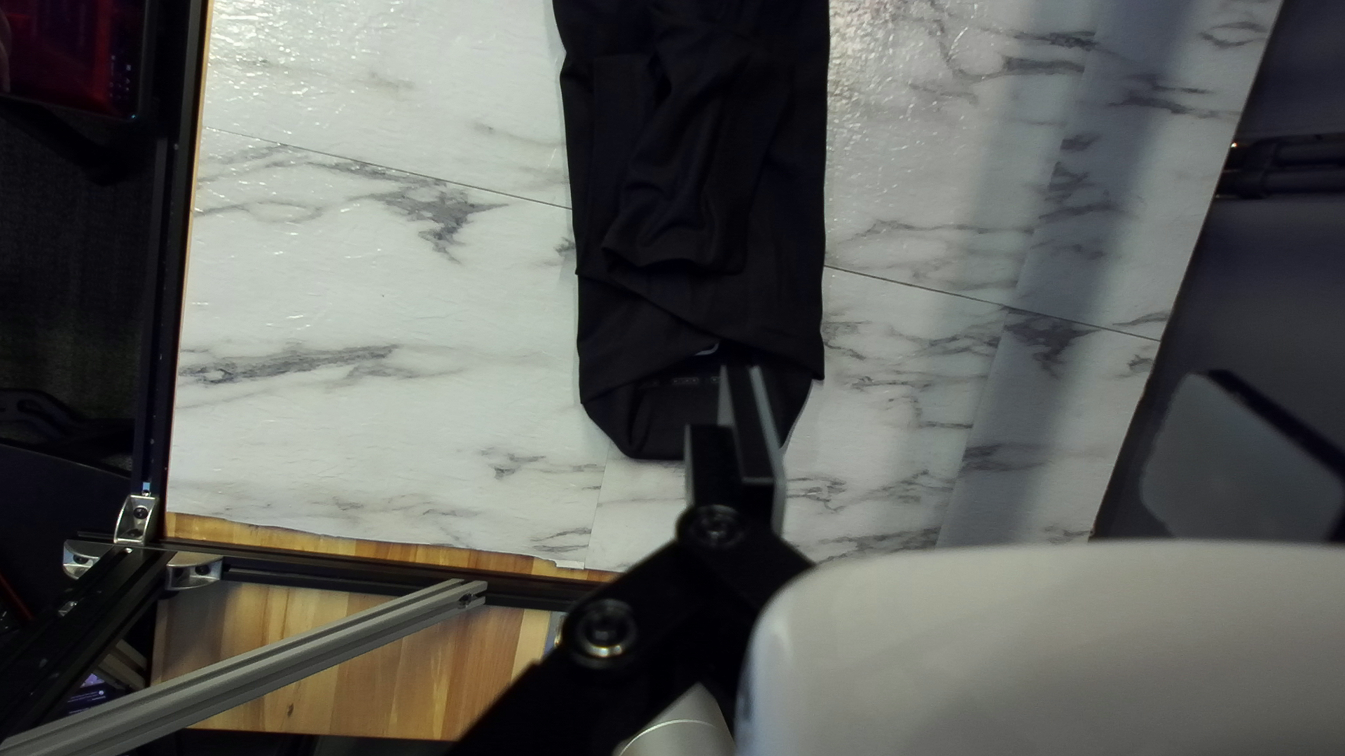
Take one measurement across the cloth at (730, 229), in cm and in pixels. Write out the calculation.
Physical size ≈ 18.5 cm
Edge pixels: (574, 229), (822, 229)
Size in the image = 822 - 574 = 248 px
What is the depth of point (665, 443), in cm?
57.1
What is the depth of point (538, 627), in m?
0.61
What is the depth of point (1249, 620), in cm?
7.1
